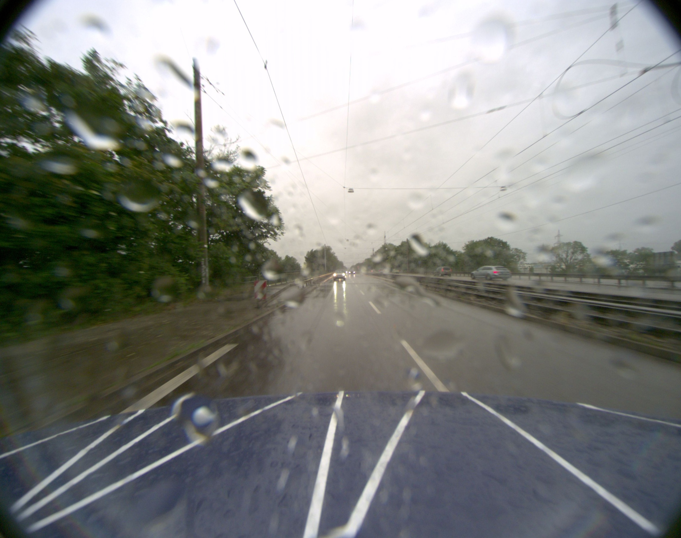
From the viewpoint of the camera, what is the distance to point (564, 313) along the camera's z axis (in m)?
7.87

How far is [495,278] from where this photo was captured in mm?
23013

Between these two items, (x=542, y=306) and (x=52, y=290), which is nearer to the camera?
(x=52, y=290)

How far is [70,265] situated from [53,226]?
3.22 ft

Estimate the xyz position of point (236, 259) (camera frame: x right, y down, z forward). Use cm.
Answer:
(-643, -75, 1466)

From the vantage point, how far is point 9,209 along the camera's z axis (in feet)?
15.8

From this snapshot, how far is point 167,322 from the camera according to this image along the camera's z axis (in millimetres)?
7591

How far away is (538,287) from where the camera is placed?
57.7 feet

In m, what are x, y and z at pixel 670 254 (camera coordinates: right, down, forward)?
(42.46, -2.16, 30.89)

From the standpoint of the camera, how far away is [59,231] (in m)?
5.59

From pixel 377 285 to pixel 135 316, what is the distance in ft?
60.6

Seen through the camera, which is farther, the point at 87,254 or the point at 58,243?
the point at 87,254

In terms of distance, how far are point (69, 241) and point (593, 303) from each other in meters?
17.4

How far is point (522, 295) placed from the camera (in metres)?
11.8

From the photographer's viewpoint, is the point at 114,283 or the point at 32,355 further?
the point at 114,283

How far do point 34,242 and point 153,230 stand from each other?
106 inches

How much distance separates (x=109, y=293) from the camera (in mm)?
6771

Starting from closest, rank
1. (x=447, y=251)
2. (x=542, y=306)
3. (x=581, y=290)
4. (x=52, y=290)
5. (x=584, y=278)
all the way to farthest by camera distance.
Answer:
1. (x=52, y=290)
2. (x=542, y=306)
3. (x=581, y=290)
4. (x=584, y=278)
5. (x=447, y=251)

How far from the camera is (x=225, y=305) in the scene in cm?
1112

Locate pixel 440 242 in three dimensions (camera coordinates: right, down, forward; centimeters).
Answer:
(3134, -928, 7562)

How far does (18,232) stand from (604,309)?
1593cm

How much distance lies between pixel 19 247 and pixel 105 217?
1786mm

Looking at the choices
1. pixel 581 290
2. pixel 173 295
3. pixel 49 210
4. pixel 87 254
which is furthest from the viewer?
pixel 581 290
